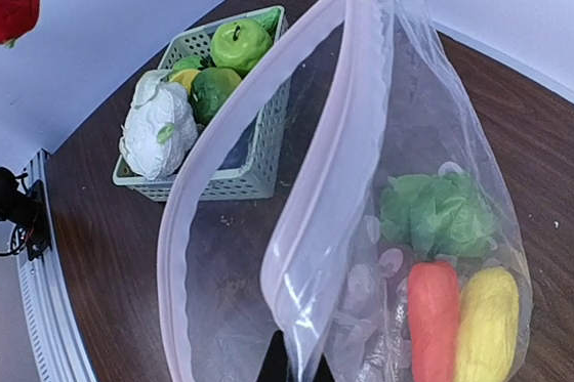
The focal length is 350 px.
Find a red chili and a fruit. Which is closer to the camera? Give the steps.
Red chili: pixel (5, 15), depth ≈ 10.9 cm
Fruit: pixel (240, 41), depth ≈ 39.8 cm
Compare the depths: 10.9 < 39.8
Closer to the camera: red chili
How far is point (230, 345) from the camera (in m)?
0.34
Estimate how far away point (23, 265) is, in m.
0.52
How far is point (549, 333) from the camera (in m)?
0.24
